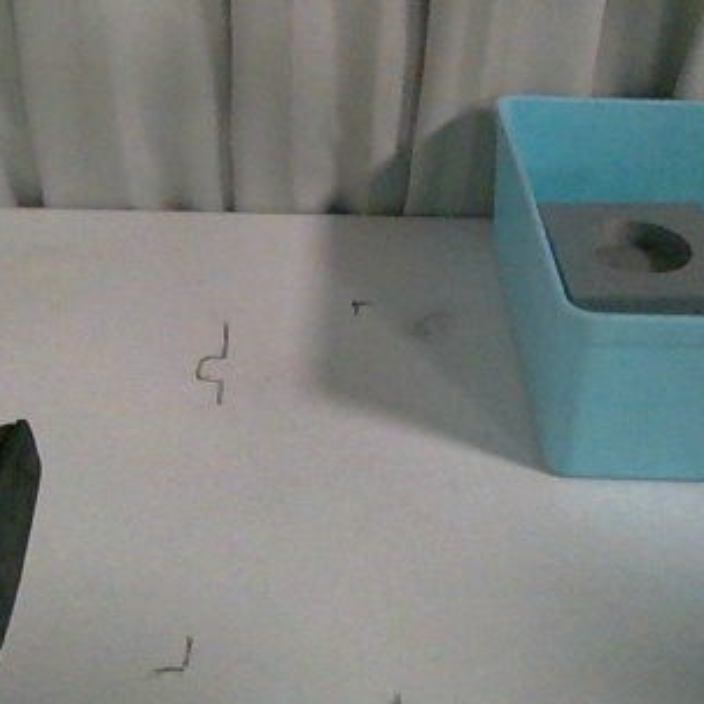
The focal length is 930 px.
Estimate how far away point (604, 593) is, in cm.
39.2
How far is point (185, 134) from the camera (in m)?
0.62
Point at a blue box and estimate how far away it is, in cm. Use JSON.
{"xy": [642, 397], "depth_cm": 40.8}
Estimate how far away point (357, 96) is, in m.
0.60
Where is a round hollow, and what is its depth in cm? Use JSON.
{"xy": [635, 245], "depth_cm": 49.6}
